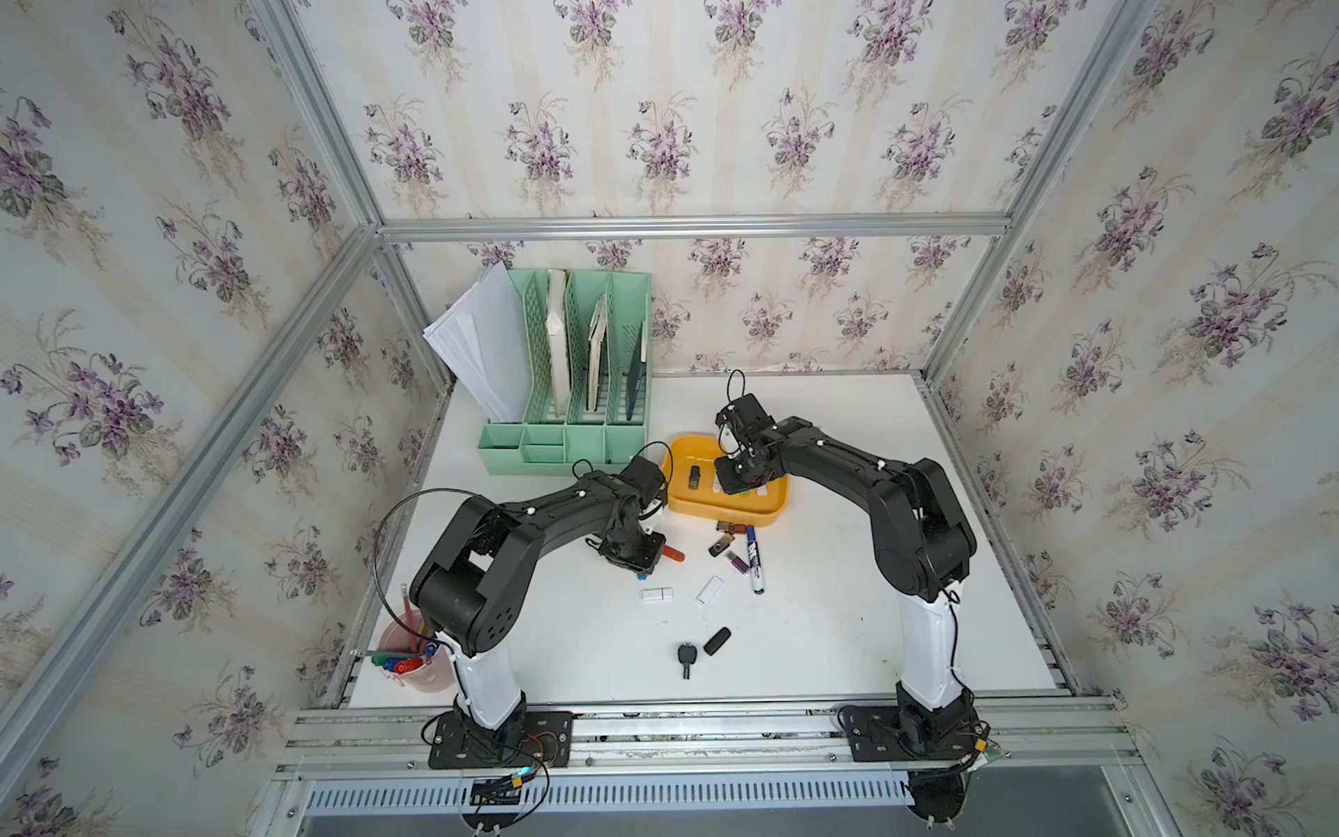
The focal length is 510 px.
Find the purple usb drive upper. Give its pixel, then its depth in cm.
(735, 561), 92.7 cm
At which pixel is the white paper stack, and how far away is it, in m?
(481, 335), 0.965 m
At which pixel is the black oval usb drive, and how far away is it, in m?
(717, 639), 0.835 m
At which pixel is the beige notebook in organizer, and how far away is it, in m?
(598, 323), 1.027 m
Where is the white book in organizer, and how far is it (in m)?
(561, 379), 1.044 m
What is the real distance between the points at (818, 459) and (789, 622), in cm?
35.7
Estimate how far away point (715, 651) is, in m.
0.83
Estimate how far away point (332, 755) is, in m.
0.74
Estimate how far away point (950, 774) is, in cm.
72.4
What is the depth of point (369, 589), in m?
0.94
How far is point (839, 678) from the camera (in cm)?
81.9
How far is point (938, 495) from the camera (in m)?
0.56
